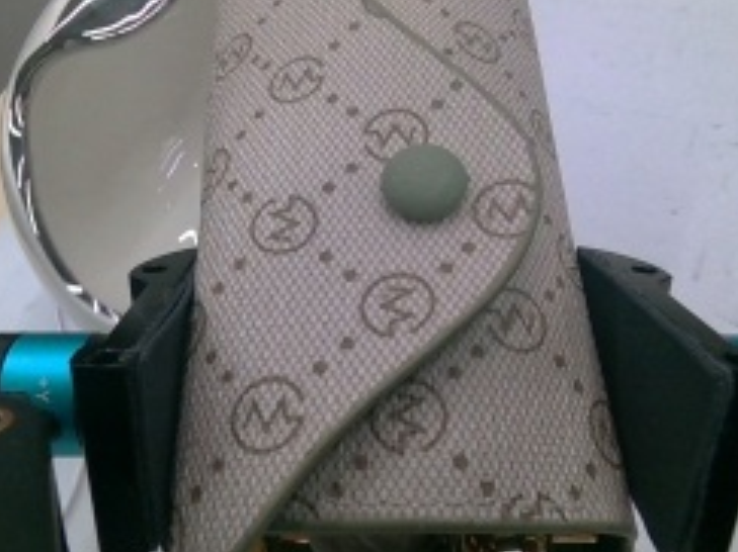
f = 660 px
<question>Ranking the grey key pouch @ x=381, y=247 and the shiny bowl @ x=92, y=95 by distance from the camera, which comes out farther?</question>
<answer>The shiny bowl</answer>
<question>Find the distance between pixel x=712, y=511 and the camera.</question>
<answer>Approx. 7.5 centimeters</answer>
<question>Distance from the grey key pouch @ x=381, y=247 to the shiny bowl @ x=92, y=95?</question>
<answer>Approx. 11.6 centimeters</answer>
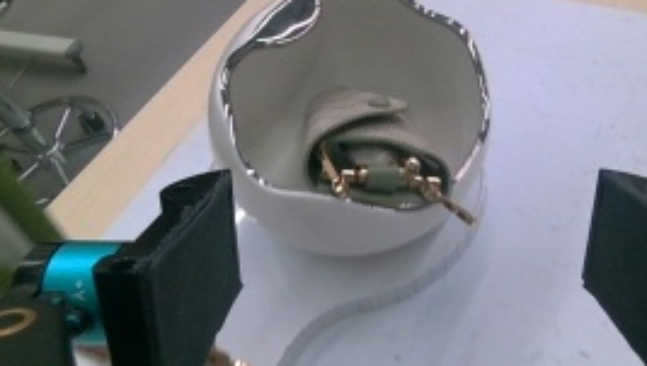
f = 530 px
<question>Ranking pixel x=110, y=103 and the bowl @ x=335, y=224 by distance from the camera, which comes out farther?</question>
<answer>Pixel x=110, y=103</answer>
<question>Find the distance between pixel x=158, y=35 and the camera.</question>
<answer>Approx. 162.1 centimeters</answer>
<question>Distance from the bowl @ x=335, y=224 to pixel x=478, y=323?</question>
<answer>Approx. 9.5 centimeters</answer>
